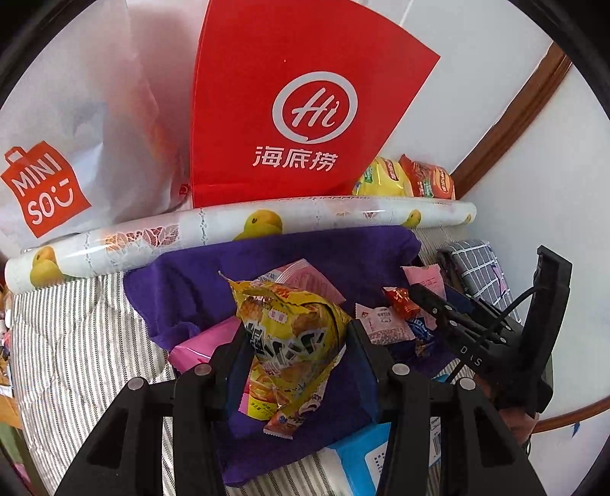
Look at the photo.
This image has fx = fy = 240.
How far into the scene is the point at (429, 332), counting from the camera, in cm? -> It's about 26.7 cm away.
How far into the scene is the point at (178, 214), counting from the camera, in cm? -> It's about 19.5 cm away.
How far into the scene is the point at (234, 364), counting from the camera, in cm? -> It's about 7.9 cm away.
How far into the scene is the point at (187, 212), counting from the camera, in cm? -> It's about 20.0 cm away.
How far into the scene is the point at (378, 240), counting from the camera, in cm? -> It's about 30.7 cm away.
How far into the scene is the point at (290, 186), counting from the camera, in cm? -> It's about 27.6 cm away.
